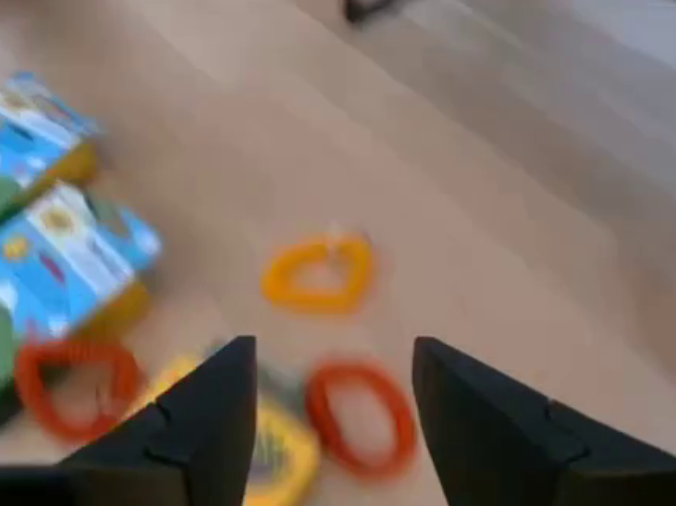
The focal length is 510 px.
end effector to the yellow-green crayon box located at (16, 148) axial:
190 millimetres.
offset from gripper axis to the yellow-green crayon box located at (16, 148):
Left by 164 millimetres, up by 22 millimetres.
